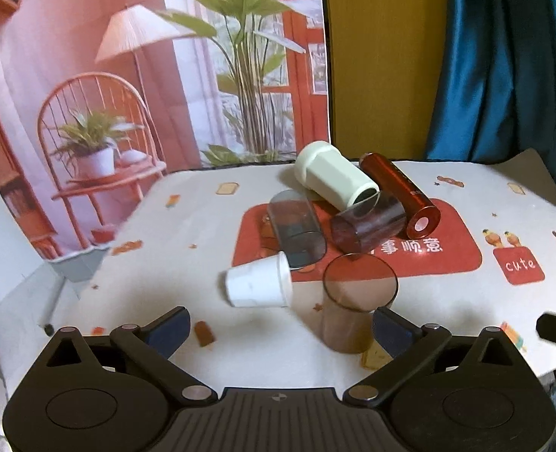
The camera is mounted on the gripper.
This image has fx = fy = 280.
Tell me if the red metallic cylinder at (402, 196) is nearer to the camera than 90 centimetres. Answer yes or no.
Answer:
Yes.
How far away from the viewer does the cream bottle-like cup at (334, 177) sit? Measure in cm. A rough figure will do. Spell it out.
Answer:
Forty-one centimetres.
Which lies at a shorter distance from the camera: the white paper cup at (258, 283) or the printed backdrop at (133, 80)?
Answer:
The white paper cup.
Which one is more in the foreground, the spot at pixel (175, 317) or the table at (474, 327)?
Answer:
The spot at pixel (175, 317).
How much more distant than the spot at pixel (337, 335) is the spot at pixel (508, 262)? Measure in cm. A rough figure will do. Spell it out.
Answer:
Seven centimetres.
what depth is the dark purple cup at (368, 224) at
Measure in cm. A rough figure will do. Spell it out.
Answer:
Thirty-four centimetres.
